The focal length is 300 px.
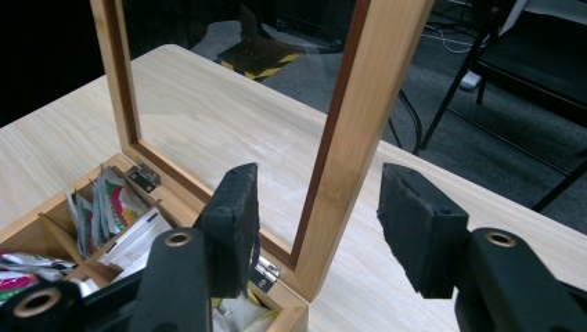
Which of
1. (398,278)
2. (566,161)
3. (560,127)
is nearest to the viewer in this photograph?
(398,278)

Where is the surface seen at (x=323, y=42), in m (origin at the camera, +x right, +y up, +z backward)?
(0.013, 0.052, -0.126)

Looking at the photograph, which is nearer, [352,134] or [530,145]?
[352,134]

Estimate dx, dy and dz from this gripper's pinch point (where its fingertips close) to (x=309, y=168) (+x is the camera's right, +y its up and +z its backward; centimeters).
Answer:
(0.0, 0.5, -5.4)

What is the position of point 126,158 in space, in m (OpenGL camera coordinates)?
(-0.160, 0.007, -0.287)

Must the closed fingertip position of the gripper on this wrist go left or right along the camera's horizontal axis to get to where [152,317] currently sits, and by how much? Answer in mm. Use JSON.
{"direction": "left", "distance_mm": 32}

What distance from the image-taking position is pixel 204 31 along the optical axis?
172mm

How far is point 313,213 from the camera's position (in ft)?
0.542

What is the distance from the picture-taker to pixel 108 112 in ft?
1.458

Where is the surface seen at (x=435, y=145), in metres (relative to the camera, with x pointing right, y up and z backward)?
(0.586, 0.080, -1.235)

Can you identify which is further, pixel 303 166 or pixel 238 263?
pixel 303 166

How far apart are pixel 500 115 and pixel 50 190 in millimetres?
1581

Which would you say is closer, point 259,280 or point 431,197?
point 431,197

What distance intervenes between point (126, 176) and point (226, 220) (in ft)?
0.810

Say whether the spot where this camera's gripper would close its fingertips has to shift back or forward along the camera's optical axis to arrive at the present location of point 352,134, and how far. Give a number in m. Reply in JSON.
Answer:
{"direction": "forward", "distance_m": 0.018}

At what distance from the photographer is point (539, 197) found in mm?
1073

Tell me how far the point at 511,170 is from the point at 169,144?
1.301 metres

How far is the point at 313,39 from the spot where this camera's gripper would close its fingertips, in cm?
6.2

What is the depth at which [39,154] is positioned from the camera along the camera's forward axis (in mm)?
394

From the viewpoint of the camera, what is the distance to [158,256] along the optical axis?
64 mm

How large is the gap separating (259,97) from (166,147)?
0.410 feet

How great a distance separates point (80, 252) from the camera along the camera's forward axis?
0.227m

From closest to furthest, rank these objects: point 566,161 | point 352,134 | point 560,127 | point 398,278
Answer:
1. point 352,134
2. point 398,278
3. point 566,161
4. point 560,127

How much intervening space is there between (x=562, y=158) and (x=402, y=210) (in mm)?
1504

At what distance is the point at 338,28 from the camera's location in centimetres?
11.9

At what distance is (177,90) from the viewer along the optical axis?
0.213 meters

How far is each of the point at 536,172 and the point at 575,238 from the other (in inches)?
41.64
